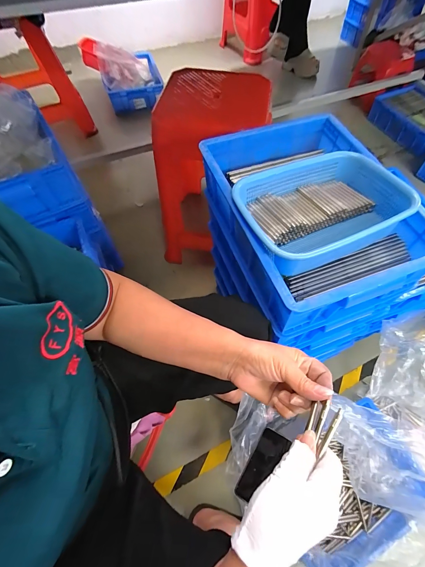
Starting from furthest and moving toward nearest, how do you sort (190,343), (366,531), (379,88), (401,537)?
1. (379,88)
2. (366,531)
3. (401,537)
4. (190,343)

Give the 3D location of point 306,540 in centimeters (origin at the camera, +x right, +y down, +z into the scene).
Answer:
(8.4, 22.9, 20.1)

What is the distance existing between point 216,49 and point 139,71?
2.610ft

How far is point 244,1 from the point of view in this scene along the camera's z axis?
6.106 feet

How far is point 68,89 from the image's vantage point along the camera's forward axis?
4.204 ft

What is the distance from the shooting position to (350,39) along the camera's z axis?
2.10 m

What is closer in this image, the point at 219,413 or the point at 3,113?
the point at 219,413

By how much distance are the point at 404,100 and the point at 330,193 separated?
1497mm

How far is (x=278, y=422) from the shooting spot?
65.8 cm

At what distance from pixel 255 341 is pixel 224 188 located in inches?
11.36

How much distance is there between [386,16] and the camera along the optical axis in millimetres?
1679

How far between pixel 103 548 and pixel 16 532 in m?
0.22

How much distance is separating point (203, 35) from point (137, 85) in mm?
847

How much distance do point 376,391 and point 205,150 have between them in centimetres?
75.6

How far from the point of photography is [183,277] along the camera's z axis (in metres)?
1.03

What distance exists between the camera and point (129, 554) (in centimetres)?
30.9

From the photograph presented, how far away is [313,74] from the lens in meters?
1.78

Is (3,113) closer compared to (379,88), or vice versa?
(3,113)

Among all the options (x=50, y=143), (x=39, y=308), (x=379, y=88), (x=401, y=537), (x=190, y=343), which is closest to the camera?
(x=39, y=308)

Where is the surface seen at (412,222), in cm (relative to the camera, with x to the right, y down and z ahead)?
(34.2, -10.1, 42.8)

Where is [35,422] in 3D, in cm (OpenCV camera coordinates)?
(-13.6, 11.0, 20.7)

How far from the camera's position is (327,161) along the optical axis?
1.717ft

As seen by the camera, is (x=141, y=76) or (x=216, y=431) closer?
(x=216, y=431)
